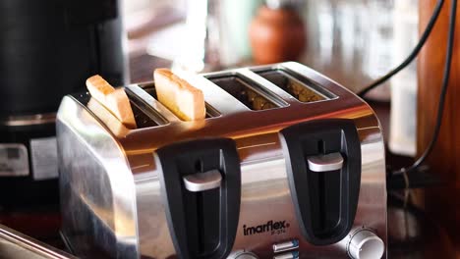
What would a ruler say the toaster lever at 202,181 is, lengthwise in m? Use a full sentence.
=> The true length of the toaster lever at 202,181, not its pixel size, is 0.04 m.
Quick one: depth of the brand text on toaster at 266,228 in m? Use a full sentence.
=> The distance between the lens and the brand text on toaster at 266,228 is 1.27 m.
Before I go further, how long is the brand text on toaster at 266,228 in m? Use a full sentence.
=> The overall length of the brand text on toaster at 266,228 works out to 0.05 m.
What distance is there between the toasted bread slice at 112,99 and the toaster lever at 202,181 in m? Use a full sentence.
=> The distance from the toasted bread slice at 112,99 to the toaster lever at 202,181 is 0.14 m.
Camera distance of the toasted bread slice at 112,99 in m? Use a full sentence.
=> Looking through the camera, the toasted bread slice at 112,99 is about 1.29 m away.
